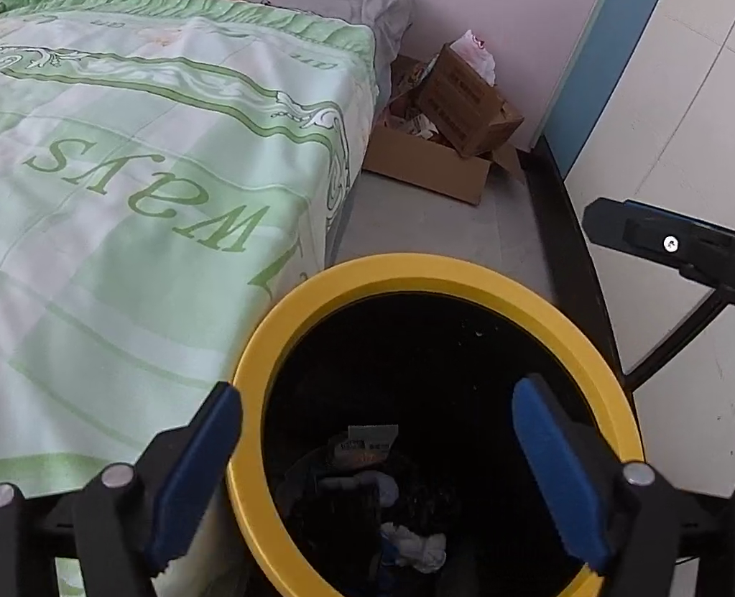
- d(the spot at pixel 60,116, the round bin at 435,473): 0.528 m
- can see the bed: Yes
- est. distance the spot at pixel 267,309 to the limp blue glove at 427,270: Not in view
